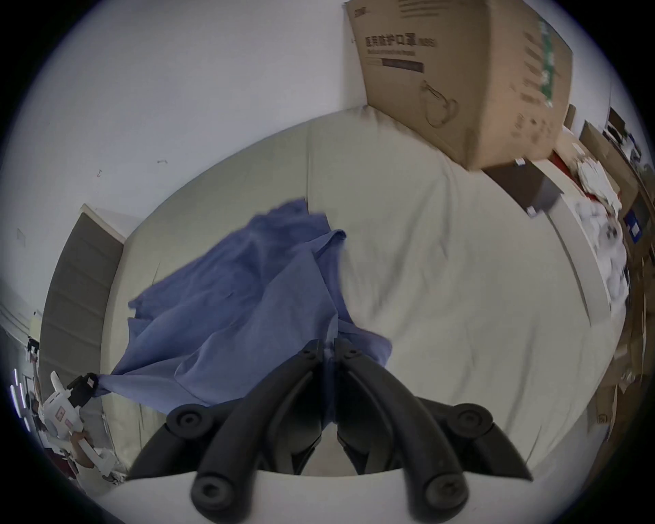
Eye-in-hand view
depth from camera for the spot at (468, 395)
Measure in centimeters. approx. 16.3 cm
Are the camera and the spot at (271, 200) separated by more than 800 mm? no
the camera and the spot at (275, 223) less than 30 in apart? yes
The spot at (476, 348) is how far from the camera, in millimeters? approx. 189 mm
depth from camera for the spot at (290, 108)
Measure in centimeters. approx. 60.4 cm
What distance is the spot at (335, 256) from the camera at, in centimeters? approx. 30.3 cm
